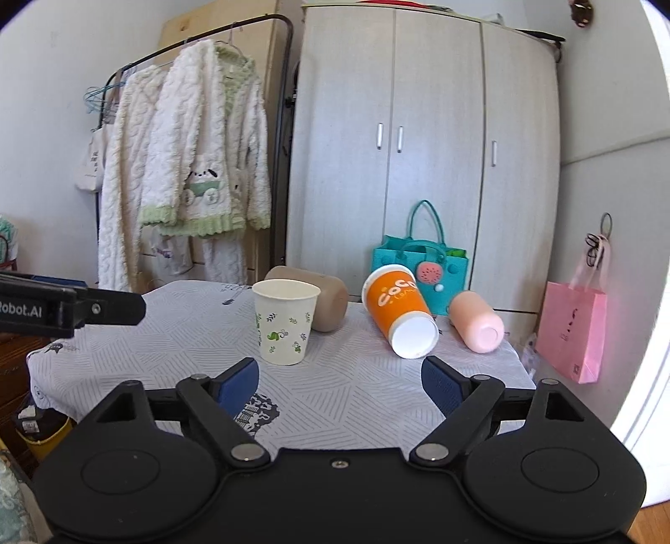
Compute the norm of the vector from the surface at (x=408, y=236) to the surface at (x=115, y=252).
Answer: 998 mm
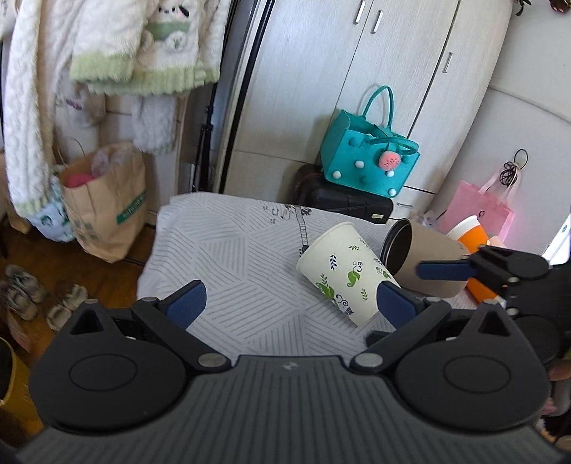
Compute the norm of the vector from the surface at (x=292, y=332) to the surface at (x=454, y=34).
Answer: 1167 mm
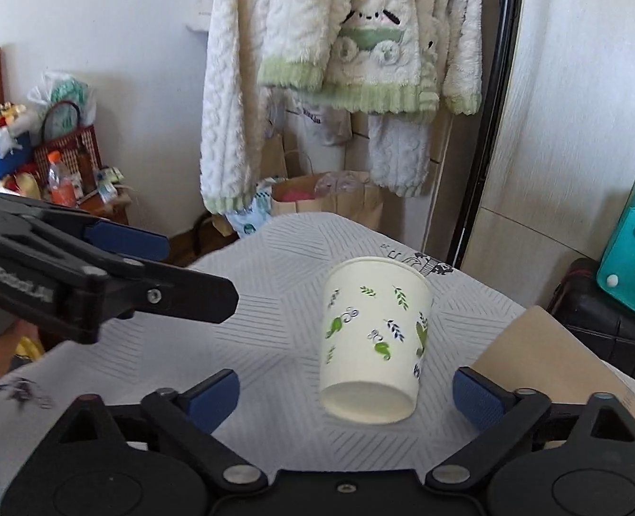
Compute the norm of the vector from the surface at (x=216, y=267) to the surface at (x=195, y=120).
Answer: 1127 mm
